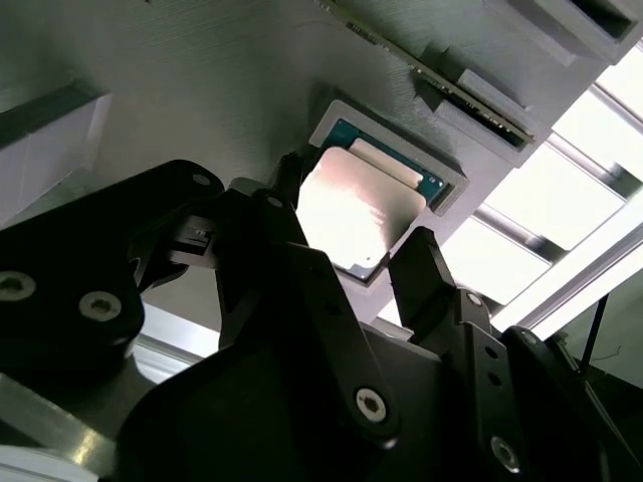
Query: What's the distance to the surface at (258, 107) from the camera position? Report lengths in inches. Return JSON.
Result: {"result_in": 5.5}
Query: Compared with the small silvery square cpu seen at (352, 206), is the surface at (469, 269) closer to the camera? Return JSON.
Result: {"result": false}
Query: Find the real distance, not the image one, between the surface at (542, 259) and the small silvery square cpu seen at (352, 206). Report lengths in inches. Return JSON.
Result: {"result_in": 4.0}
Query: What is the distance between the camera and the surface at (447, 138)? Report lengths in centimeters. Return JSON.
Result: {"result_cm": 14.4}
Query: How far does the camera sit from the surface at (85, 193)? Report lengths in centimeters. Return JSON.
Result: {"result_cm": 16.2}
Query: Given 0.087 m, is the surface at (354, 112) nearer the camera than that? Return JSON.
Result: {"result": false}
